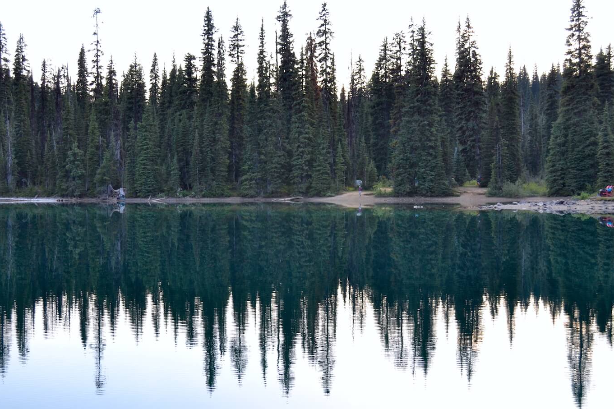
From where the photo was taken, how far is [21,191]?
259 feet

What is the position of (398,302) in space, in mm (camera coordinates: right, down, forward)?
(2485, 2664, 16496)

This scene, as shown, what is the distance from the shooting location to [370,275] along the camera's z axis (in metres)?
20.9

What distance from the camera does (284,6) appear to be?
77.1 meters

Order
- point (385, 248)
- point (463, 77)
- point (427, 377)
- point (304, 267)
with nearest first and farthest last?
1. point (427, 377)
2. point (304, 267)
3. point (385, 248)
4. point (463, 77)

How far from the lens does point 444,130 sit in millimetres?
70112

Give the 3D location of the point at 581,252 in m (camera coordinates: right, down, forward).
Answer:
(11.28, 1.98, 24.90)

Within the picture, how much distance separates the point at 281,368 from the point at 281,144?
199ft

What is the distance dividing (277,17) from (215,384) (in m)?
72.0

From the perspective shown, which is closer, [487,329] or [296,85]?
[487,329]

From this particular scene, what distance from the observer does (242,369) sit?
11657mm

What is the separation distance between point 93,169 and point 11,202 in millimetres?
10017

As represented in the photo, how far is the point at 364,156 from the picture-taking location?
74634 millimetres

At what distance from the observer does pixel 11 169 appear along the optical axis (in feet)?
257

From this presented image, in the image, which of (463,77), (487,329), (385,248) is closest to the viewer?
(487,329)

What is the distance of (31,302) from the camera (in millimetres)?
17030

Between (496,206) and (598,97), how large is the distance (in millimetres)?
31012

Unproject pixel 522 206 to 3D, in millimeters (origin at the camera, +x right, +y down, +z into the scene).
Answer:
(18694, 152, 52438)

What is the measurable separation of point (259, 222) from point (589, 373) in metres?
30.7

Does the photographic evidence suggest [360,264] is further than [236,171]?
No

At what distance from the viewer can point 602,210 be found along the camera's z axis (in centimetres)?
4528

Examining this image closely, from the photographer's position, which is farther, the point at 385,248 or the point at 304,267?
the point at 385,248

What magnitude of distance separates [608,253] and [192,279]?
16.6m
